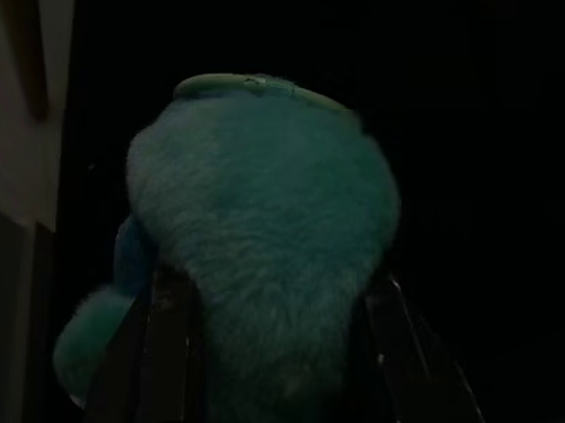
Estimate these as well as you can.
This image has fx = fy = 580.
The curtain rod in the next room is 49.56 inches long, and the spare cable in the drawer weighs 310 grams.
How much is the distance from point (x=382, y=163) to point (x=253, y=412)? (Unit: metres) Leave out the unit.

0.047

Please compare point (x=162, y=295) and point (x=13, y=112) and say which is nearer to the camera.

point (x=162, y=295)

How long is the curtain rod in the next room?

49.56 inches

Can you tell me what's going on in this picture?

In a very dimly lit scene, a fluffy teal object with a pale green band along its top sits between the dark jaws of a gripper. A smaller fluffy teal part and something blue show at the lower left. Most of the background is black, with a paler strip and something brownish along the left edge.

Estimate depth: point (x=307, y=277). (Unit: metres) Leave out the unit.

0.086

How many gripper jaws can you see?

Two

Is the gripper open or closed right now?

Open, with its jaws apart

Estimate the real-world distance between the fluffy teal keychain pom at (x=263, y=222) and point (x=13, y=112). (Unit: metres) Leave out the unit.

0.751

